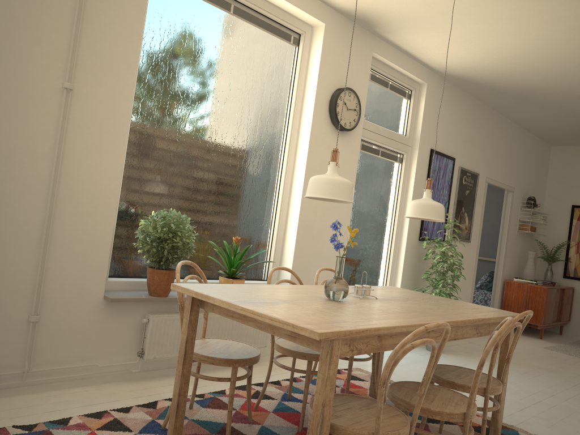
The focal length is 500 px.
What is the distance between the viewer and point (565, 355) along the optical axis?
587cm

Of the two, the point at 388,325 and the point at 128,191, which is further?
the point at 128,191

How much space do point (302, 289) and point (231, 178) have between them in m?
1.40

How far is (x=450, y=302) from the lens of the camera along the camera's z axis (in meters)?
2.98

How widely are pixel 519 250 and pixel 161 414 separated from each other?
6.33 m

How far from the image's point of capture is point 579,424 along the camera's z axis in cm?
344

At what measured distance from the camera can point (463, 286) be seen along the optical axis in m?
6.26

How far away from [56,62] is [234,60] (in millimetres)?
1371

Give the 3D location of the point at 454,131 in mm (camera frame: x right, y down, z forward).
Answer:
(1890, -950, 5769)

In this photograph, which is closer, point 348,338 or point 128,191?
point 348,338

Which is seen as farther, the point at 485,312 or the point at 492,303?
the point at 492,303

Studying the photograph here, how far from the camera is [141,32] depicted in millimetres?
2982

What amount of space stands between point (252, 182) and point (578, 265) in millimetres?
6018

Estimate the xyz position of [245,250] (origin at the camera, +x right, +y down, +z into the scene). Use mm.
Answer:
(-313, 259, 3539)

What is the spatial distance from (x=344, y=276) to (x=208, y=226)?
5.32 feet

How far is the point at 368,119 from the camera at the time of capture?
4.80 metres

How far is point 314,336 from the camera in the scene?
1.63 m

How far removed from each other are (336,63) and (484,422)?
2.95 m

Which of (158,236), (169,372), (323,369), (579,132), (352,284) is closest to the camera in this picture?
(323,369)

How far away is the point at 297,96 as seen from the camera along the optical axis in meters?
4.14

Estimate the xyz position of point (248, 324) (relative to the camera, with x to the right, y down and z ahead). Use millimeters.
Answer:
(-168, 455, 2061)

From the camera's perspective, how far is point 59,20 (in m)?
2.66

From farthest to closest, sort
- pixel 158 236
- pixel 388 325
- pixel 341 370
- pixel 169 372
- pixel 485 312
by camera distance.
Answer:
1. pixel 341 370
2. pixel 169 372
3. pixel 158 236
4. pixel 485 312
5. pixel 388 325
